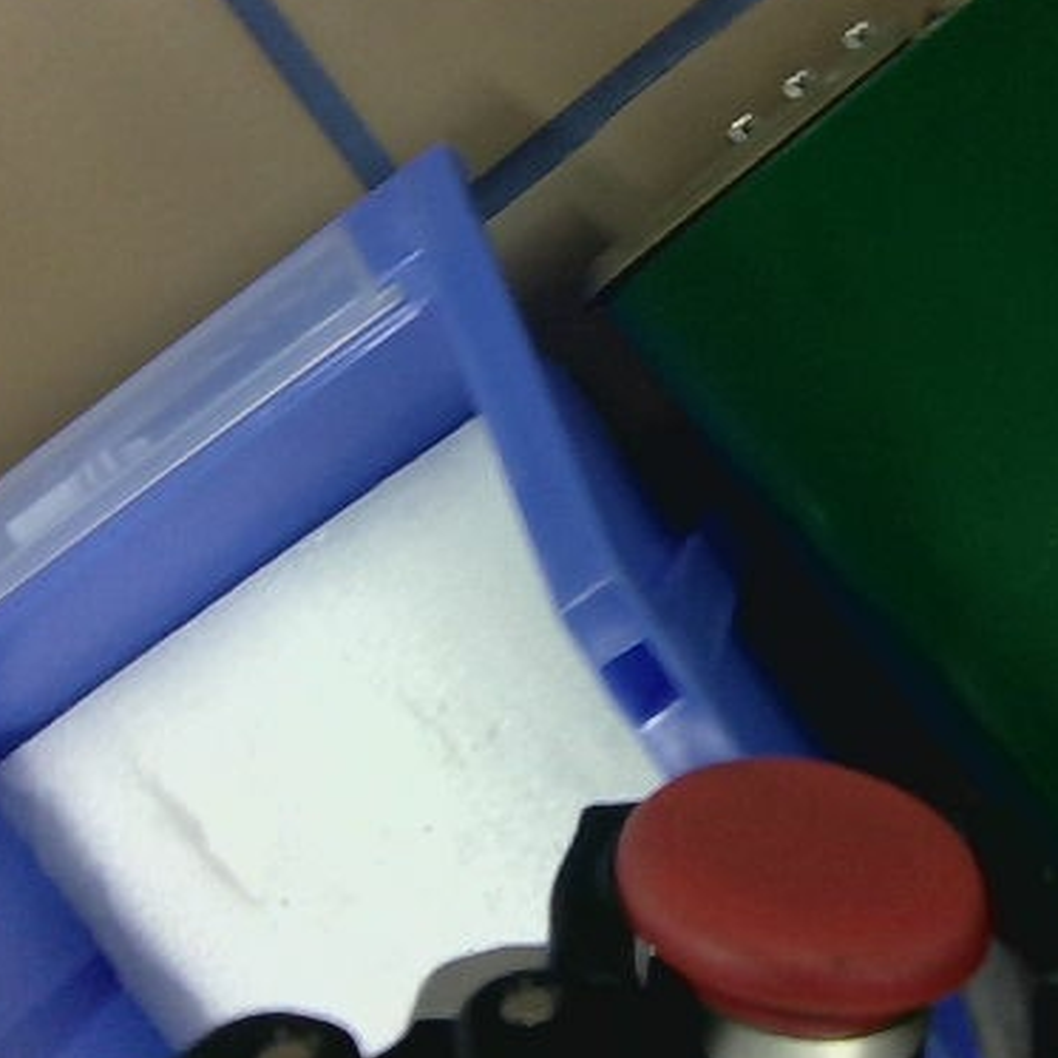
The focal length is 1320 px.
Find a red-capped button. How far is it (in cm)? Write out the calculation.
Location: (804, 892)
Endpoints: (622, 896), (985, 896)
Size in the image = 985 - 622 = 363 px
Physical size ≈ 3.6 cm
Depth = focal length * physical size / size in the image = 1320 * 3.6 / 363 = 13.1 cm
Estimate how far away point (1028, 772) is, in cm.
26.0
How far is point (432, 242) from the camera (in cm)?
26.5
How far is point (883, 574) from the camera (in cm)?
26.0
